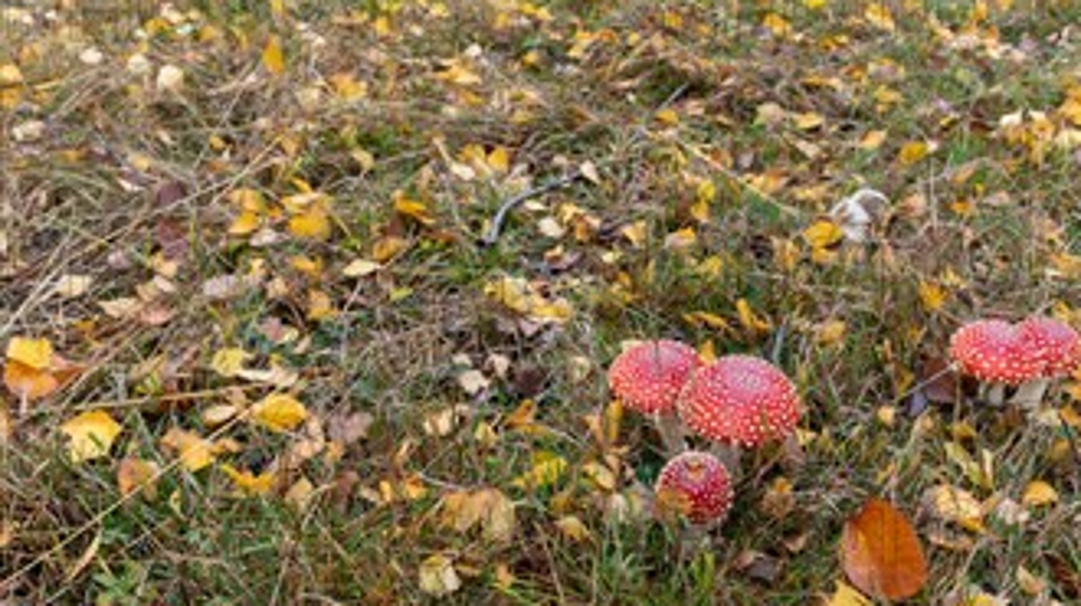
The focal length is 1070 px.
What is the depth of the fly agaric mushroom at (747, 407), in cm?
60.8
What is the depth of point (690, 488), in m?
0.600
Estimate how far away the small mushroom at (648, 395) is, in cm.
64.8
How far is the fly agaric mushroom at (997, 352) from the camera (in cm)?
68.2
